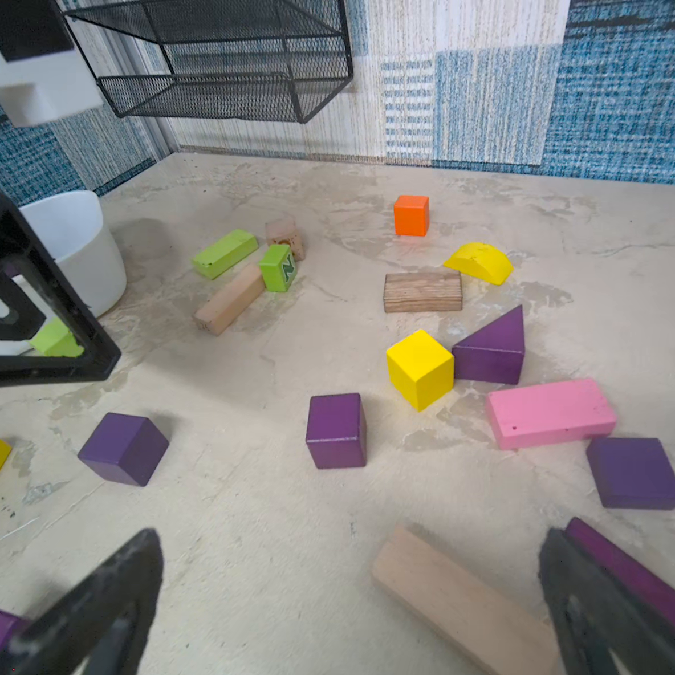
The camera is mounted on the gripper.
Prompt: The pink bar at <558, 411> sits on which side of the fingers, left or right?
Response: right

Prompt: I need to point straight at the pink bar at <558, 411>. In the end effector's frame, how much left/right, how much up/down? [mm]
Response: 112 millimetres to the right; 41 millimetres down

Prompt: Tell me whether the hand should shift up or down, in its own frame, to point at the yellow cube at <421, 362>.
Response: down

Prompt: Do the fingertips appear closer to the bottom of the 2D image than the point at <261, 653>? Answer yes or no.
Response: no

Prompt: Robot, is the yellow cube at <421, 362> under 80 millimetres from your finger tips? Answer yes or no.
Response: no

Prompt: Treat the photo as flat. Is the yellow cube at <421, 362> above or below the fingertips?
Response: above

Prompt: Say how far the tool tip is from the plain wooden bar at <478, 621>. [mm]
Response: about 98 millimetres

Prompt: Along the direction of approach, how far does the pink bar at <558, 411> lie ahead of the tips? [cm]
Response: about 11.2 centimetres

